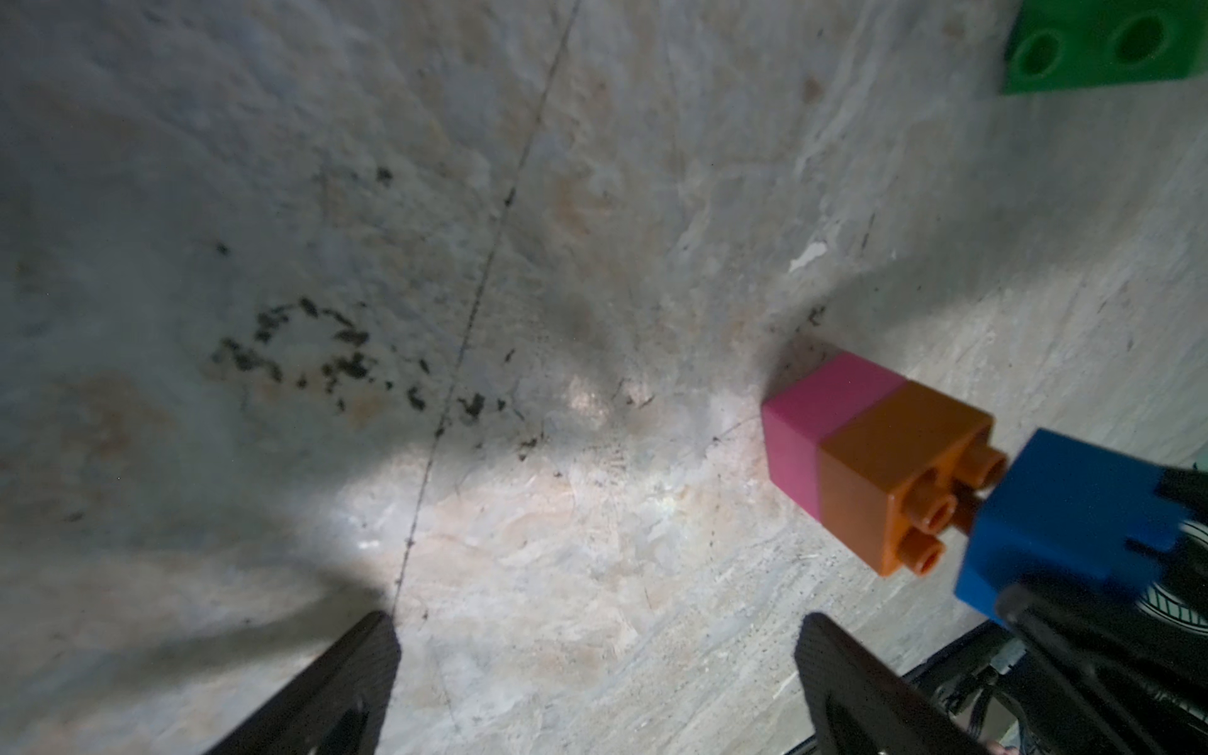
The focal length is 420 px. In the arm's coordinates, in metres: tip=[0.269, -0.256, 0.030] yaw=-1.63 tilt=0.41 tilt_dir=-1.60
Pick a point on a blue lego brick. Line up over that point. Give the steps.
Blue lego brick: at (1076, 501)
Going straight down, the gripper lands at: (564, 550)
Gap right in the picture ≈ 0.097 m
Gap up in the picture ≈ 0.027 m
Picture right, in the arm's axes = (cos(yaw), sin(yaw)) = (cos(-1.63), sin(-1.63)) = (-0.059, -0.998)
Picture up, in the arm's axes = (-sin(yaw), cos(yaw)) = (0.998, -0.059)
Move = gap right · picture right + gap up · picture up = 0.097 · (-0.059, -0.998) + 0.027 · (0.998, -0.059) = (0.021, -0.098) m
Target = tip + move = (0.269, -0.256) + (0.021, -0.098) = (0.290, -0.354) m
Length of the move = √(0.021² + (-0.098)²) = 0.100 m
Lined up already (within 0.02 m)? 0.100 ≥ 0.02, so no
